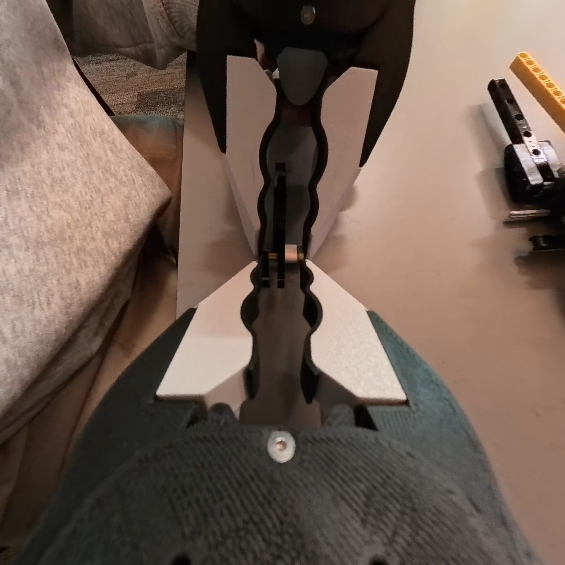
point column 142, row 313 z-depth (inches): 8.3
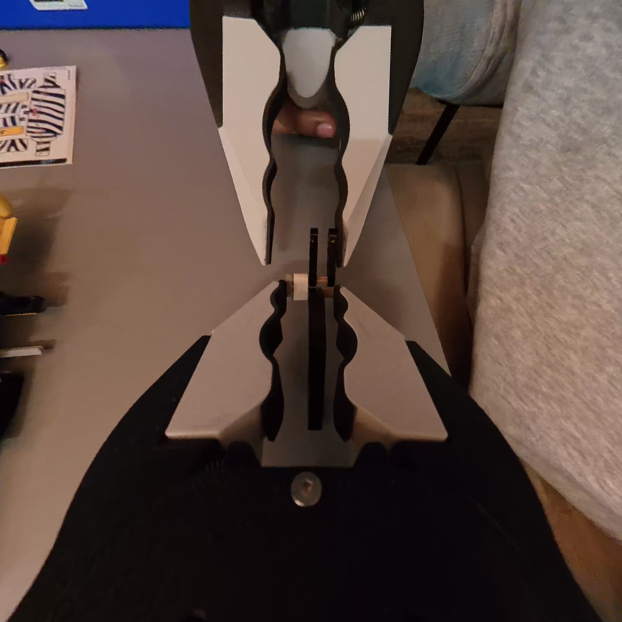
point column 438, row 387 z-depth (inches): 3.0
